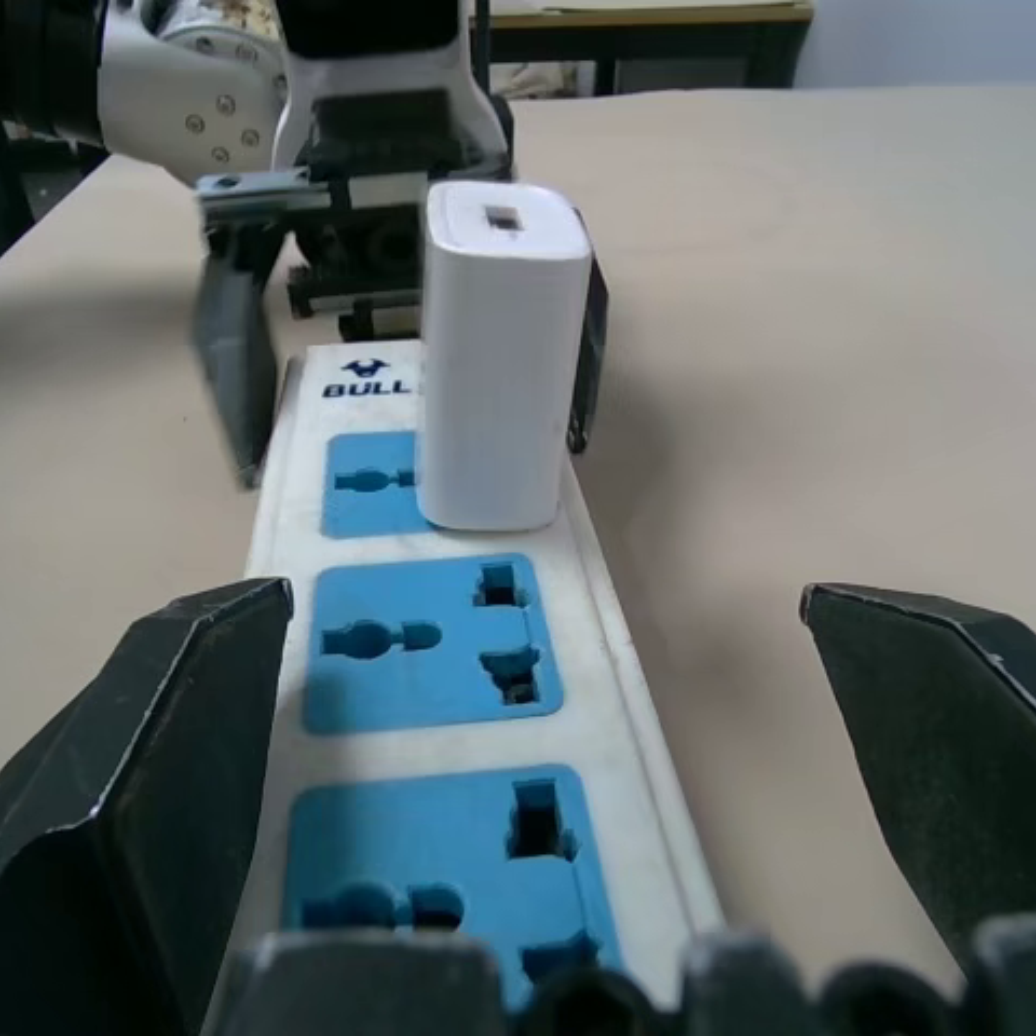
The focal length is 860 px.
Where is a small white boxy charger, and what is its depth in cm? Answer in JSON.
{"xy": [506, 268], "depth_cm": 12.1}
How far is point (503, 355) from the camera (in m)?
0.129
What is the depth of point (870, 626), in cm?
8.9
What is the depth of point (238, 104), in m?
0.270
